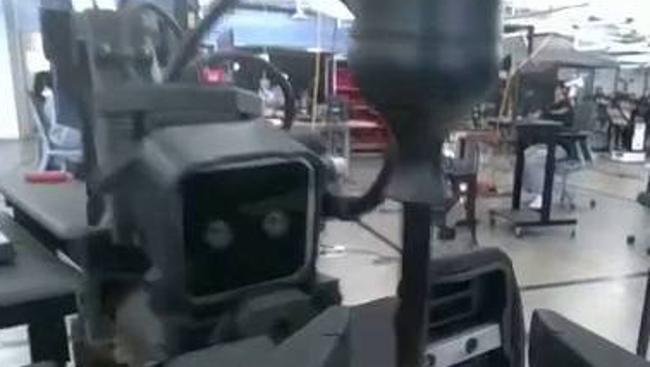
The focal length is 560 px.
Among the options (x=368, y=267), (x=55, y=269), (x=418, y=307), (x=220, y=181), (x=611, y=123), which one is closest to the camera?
(x=418, y=307)

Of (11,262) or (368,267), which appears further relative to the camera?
(368,267)

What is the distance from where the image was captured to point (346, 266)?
11.900ft

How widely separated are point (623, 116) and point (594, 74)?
0.460 metres

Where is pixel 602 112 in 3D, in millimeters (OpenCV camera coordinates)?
(2414, -619, 4690)

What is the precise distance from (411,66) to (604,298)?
128.59 inches

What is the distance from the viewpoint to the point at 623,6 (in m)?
4.573

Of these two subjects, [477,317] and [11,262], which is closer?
[477,317]

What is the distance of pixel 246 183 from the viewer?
166 mm

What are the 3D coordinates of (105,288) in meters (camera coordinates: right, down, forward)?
(-0.100, 0.049, 0.265)

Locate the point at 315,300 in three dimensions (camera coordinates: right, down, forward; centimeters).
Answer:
(-0.3, 3.6, 17.1)

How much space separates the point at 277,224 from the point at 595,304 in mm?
3097

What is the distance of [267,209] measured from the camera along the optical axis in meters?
0.169

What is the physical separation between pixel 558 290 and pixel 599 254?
2.661 ft

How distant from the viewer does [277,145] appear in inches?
6.81

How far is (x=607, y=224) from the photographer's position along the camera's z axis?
4.347 meters

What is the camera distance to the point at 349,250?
394.9 cm

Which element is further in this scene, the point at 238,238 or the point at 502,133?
the point at 502,133

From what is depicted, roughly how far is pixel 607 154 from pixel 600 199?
0.403m

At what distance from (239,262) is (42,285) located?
81.2 centimetres

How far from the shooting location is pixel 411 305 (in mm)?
105

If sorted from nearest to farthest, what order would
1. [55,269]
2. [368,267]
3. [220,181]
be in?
[220,181], [55,269], [368,267]

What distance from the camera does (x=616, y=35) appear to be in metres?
4.635
